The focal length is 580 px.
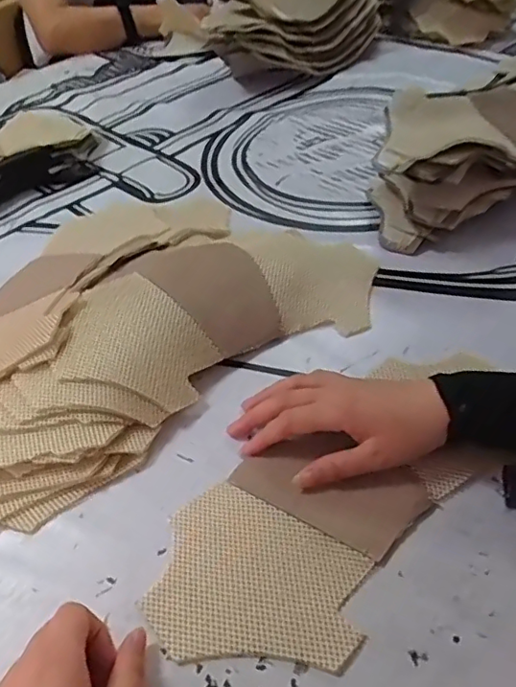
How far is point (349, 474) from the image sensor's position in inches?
15.95

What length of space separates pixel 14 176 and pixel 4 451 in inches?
17.16

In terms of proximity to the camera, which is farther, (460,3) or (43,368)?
(460,3)

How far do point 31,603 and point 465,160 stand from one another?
0.538 m

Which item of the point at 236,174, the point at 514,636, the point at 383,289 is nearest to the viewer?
the point at 514,636

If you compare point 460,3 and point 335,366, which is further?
point 460,3

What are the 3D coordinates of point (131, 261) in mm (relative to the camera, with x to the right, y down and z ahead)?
(-119, -76, 542)

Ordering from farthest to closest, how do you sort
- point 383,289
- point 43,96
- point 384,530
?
point 43,96 > point 383,289 > point 384,530

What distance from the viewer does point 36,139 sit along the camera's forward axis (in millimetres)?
773

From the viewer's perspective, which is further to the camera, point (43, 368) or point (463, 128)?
point (463, 128)

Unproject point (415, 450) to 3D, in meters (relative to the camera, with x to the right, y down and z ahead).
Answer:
(0.108, 0.075, 0.402)

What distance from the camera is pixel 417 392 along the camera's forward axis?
1.353ft

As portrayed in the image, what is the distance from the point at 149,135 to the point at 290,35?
271 mm

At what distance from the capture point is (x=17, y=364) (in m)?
0.456

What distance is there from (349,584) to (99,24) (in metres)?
1.098

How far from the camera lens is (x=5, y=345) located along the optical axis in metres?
0.477

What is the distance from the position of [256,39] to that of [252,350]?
0.603 metres

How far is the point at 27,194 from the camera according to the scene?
0.748 m

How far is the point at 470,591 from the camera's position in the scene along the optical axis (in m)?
0.360

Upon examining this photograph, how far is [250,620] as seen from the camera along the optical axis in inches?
13.77

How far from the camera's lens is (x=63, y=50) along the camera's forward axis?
1149 millimetres

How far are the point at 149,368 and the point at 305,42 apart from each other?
0.710 metres

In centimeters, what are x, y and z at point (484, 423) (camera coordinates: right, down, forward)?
(15.0, 5.4, 39.2)
